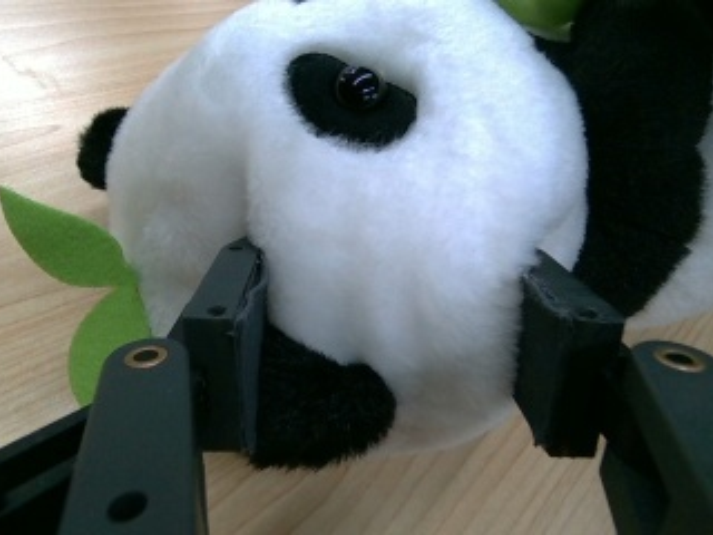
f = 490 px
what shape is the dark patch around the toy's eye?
a slanted oval
Checking: how far is pixel (206, 248) from my camera right now?
~11.2 cm
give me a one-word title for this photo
panda
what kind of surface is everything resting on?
light wood-grain surface
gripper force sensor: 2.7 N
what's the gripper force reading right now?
2.7 N
Check if pixel (629, 83) is closer to camera than the green felt leaf seen at (81, 273). Reply YES or NO.
YES
Does pixel (671, 143) or pixel (393, 54) sit farther from the camera?
pixel (671, 143)
